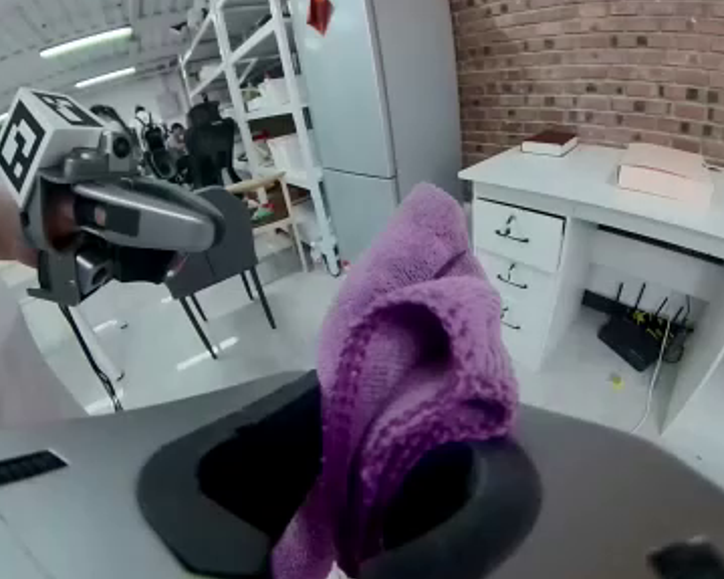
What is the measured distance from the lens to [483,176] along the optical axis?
0.898m

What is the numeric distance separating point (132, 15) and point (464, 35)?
182.76 inches

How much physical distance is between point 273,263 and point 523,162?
5.780 feet

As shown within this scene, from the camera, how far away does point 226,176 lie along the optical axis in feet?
7.165

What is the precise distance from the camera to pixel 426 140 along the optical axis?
1246 millimetres

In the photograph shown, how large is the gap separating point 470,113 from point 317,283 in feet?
4.368

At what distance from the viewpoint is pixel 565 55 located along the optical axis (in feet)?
2.865

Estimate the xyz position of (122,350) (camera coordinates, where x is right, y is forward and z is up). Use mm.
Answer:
(-1482, 1631, -447)

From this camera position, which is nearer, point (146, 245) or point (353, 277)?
point (353, 277)

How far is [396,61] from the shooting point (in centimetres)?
97.7

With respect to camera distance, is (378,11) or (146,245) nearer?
(146,245)

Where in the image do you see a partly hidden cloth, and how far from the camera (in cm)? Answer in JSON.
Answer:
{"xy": [410, 327], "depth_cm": 8.4}

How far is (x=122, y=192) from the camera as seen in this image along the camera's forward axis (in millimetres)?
165

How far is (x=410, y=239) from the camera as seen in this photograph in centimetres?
10.5

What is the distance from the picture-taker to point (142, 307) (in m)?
1.952

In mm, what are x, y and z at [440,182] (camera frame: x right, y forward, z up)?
(398, 1421, 517)

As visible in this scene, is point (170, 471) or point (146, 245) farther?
point (146, 245)

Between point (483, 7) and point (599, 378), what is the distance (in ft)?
5.548
